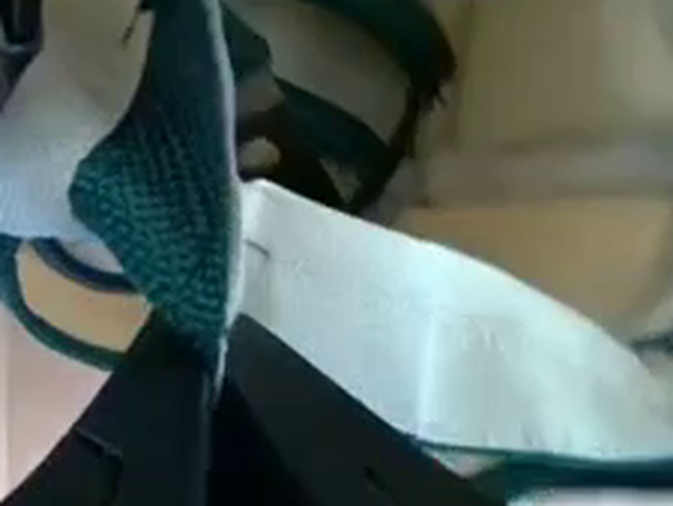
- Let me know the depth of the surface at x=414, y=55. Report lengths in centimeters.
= 26.3
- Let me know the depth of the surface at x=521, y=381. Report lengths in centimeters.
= 15.4
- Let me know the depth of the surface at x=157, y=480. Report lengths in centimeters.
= 6.7
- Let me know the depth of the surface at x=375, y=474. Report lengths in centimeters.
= 7.2
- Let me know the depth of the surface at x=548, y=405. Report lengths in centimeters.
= 15.7
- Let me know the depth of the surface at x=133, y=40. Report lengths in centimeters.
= 10.3
